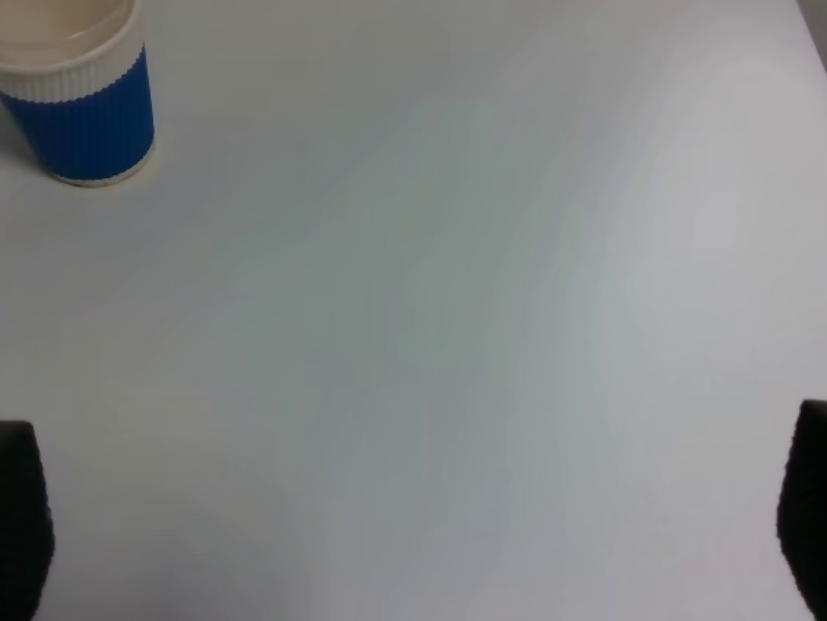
Q: which direction should the robot hand go, and how much, to face the ridged blue-banded cup straight on
Use cm. No need to be exact.
A: 15 centimeters to the left, 3 centimeters up.
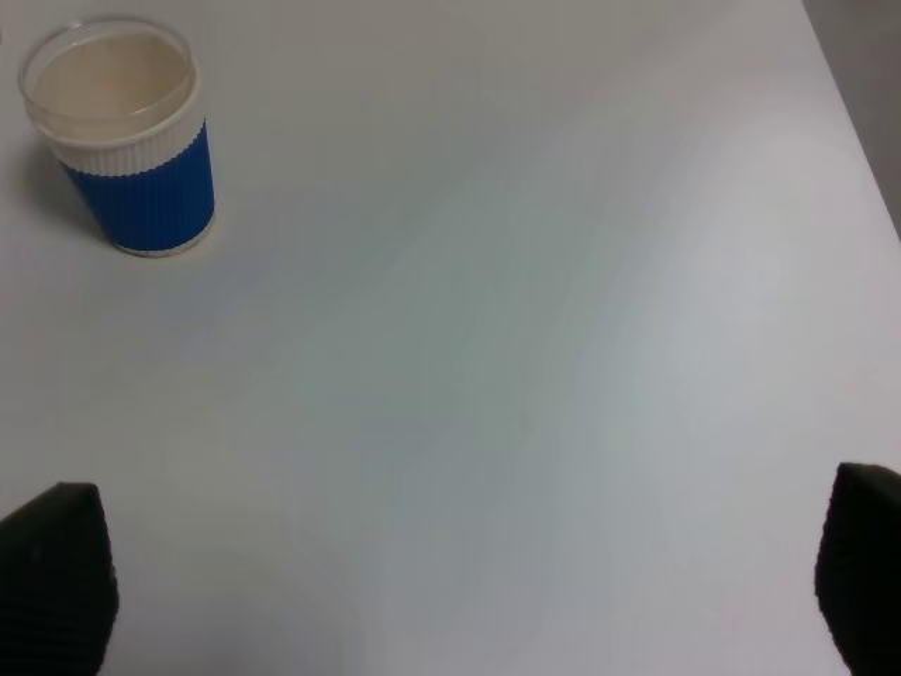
Q: which direction should the robot hand go, and how much, to face the ridged blue-banded cup straight on
Use cm. No need to be exact.
A: 15 centimeters to the left, 3 centimeters up.
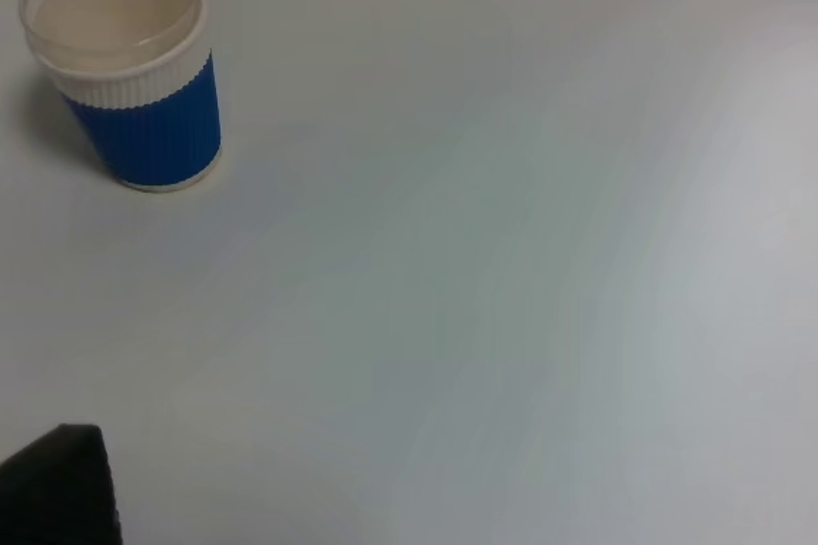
Q: which direction should the robot hand go, and how much, to face the ridged blue-banded cup straight on
Use cm. No need to be exact.
A: 15 centimeters to the left, 3 centimeters up.
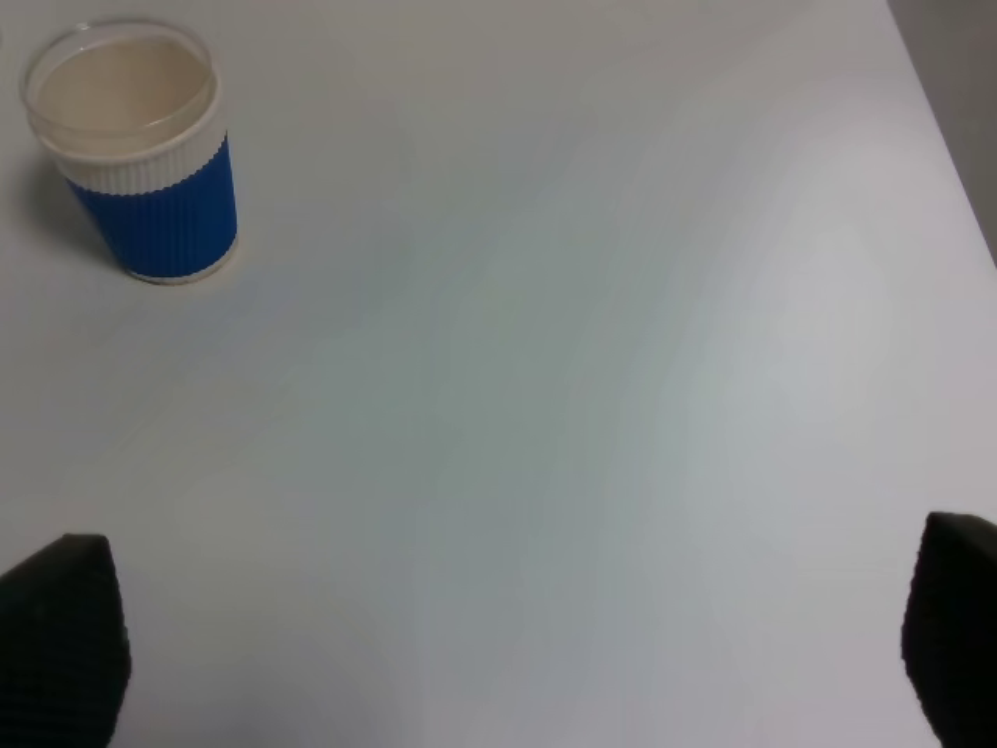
Q: which direction should the robot hand go, and how much, to face the ridged blue-banded cup straight on
Use cm. No need to be exact.
A: 15 centimeters to the left, 3 centimeters up.
